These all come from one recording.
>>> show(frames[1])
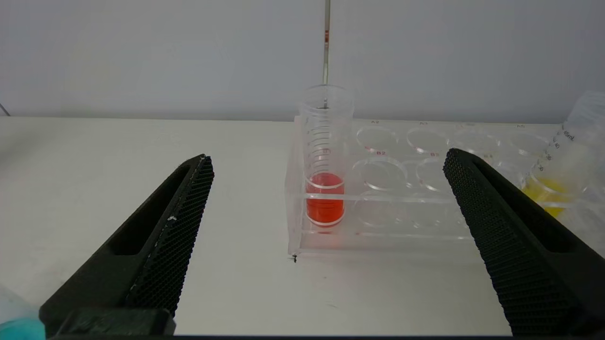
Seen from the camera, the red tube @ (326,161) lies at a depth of 0.218 m.
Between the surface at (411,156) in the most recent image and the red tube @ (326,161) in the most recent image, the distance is 0.127 m.
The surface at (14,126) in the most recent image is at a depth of 0.365 m.
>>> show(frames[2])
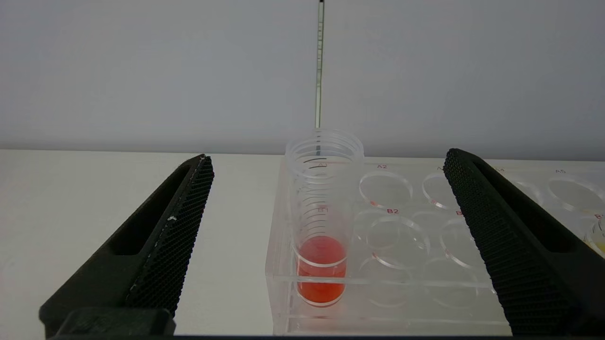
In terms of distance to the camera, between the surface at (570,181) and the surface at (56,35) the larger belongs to the surface at (56,35).
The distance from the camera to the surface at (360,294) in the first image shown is 0.212 m.
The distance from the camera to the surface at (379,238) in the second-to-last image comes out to 0.242 m.
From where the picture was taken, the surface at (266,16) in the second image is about 0.239 m away.
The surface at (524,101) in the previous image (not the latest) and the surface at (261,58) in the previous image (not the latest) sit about 0.295 m from each other.
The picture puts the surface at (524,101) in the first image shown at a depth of 0.342 m.
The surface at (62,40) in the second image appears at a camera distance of 0.253 m.
